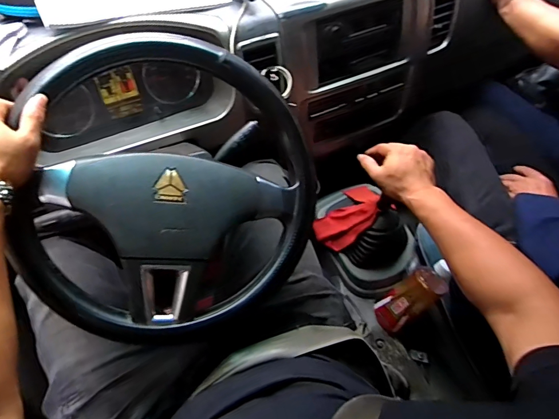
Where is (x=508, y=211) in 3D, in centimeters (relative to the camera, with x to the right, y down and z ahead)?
(41.8, 0.4, 73.0)

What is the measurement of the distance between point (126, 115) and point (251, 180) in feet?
1.075

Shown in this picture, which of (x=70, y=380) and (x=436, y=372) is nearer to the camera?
(x=70, y=380)

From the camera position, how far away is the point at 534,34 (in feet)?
2.564

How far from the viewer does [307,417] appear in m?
0.384

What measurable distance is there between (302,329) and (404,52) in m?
0.585

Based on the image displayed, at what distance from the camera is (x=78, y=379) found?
0.526 meters

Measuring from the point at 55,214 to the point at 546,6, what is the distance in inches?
38.09

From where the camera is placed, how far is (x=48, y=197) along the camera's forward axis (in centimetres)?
44.4

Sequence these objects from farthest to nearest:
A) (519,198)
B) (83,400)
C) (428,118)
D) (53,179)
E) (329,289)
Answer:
(428,118) > (519,198) > (329,289) > (83,400) > (53,179)

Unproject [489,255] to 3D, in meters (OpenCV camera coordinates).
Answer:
(0.282, 0.061, 0.535)

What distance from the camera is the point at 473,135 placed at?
0.862 meters

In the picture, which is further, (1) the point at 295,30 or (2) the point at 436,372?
(2) the point at 436,372

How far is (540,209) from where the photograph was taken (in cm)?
71.5

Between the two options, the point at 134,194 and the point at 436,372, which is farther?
the point at 436,372

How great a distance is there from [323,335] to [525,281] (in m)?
0.264

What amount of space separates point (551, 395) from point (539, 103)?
0.845 meters

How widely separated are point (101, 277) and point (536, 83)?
105.8cm

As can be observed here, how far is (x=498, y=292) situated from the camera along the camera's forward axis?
0.508 m

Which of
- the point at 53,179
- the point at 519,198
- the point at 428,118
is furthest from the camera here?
the point at 428,118

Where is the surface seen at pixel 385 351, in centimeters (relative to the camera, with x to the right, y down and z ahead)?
(21.1, 28.6, 78.5)

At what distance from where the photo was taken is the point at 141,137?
26.42 inches

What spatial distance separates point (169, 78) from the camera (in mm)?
705
